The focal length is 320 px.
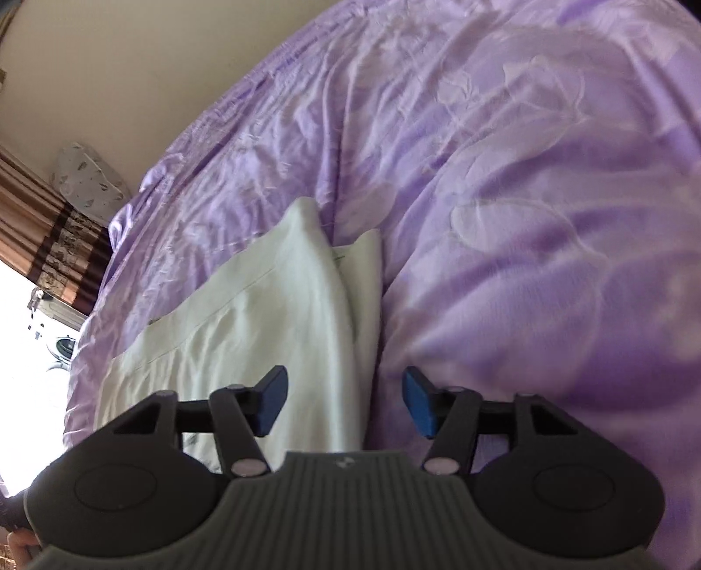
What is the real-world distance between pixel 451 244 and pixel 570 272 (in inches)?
2.60

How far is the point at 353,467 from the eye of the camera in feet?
0.18

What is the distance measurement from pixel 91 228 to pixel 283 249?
2.03 metres

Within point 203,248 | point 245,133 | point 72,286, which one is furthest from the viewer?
point 72,286

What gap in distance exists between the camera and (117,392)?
403 mm

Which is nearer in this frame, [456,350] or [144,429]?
[144,429]

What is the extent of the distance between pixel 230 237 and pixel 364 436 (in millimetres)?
321

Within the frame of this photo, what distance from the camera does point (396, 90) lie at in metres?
0.31

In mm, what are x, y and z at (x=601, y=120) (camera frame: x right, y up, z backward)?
(148, 99, -125)

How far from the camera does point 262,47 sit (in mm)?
1310

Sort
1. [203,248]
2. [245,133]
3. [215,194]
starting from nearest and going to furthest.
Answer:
[203,248], [215,194], [245,133]

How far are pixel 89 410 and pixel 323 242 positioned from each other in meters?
0.57

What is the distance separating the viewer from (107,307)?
1.857 feet

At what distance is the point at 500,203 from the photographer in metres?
0.14

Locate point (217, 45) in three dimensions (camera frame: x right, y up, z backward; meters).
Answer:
(-0.665, 1.287, -1.250)

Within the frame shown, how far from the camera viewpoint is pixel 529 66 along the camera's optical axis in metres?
0.17

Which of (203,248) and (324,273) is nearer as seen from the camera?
(324,273)

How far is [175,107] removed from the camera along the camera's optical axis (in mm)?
1456

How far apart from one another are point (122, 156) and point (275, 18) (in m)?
1.23

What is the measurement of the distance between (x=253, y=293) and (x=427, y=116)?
0.23 m

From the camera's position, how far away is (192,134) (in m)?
0.85

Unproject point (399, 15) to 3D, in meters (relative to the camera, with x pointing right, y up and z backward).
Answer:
(0.094, 0.482, -0.410)
